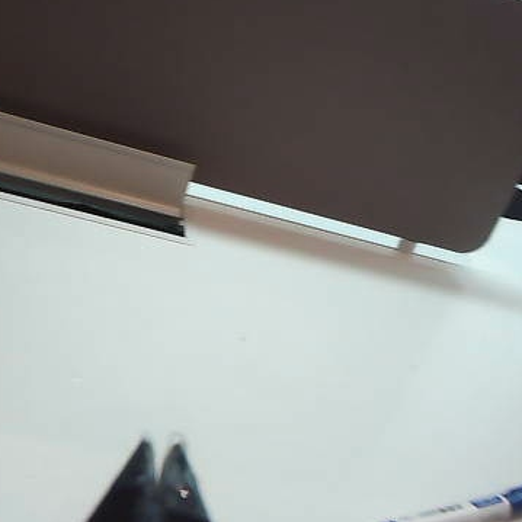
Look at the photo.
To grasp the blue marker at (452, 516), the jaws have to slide right.
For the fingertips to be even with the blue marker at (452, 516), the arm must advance 0.20 m.
